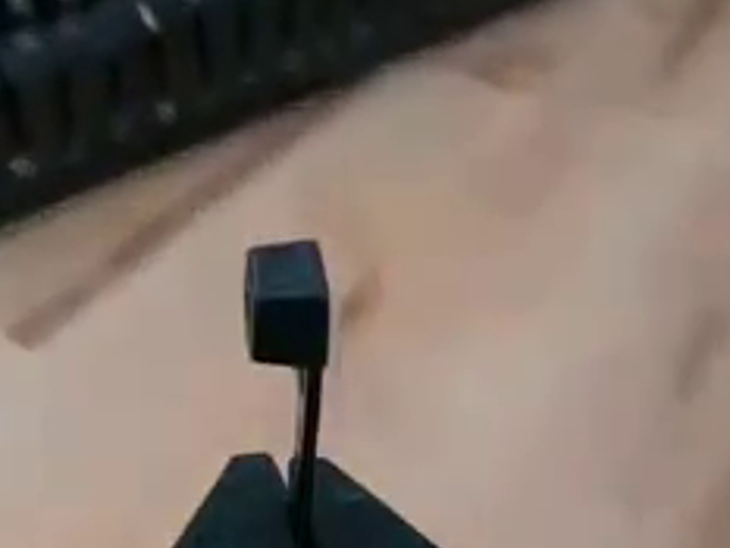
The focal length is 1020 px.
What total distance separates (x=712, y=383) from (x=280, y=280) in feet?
0.561

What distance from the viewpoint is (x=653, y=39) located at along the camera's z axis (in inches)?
14.01

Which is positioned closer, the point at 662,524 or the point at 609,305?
the point at 662,524

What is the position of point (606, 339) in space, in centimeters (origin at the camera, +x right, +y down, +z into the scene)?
(5.4, 1.6, 24.5)

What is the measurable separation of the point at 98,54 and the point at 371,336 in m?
0.096

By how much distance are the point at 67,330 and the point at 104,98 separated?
6.3 cm

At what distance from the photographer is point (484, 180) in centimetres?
29.1

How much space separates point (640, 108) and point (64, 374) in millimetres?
193

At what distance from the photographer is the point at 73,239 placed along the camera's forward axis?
0.257 m

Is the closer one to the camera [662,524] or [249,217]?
[662,524]

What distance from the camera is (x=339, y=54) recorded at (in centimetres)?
30.6

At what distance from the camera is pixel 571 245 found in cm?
27.1

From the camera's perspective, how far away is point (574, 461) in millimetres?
214

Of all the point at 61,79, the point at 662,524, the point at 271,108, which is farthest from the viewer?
the point at 271,108

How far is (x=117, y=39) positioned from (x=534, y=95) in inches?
5.32

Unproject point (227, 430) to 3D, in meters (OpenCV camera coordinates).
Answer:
(-0.030, 0.033, 0.212)

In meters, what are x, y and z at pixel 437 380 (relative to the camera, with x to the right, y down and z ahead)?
(0.015, 0.024, 0.229)

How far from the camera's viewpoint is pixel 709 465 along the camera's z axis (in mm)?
217

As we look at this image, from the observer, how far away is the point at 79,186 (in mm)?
262

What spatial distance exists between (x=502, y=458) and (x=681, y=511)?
3.5cm

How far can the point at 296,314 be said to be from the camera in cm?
8.6

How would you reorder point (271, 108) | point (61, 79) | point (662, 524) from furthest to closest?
1. point (271, 108)
2. point (61, 79)
3. point (662, 524)

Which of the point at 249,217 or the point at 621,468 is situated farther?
the point at 249,217
